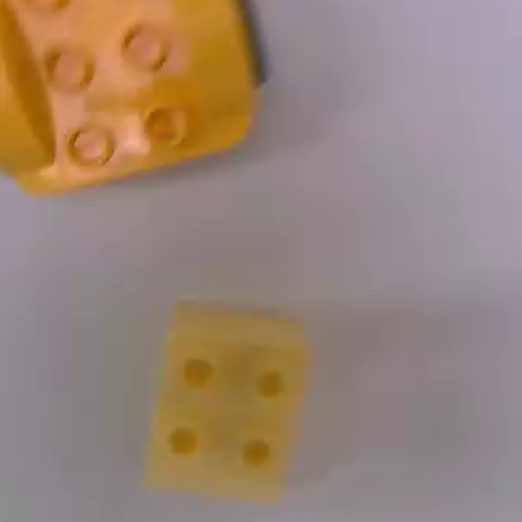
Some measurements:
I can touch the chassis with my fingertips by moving 0.03 meters to the left, 0.05 meters up and 0.06 meters forward.
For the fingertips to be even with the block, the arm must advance 0.04 meters.
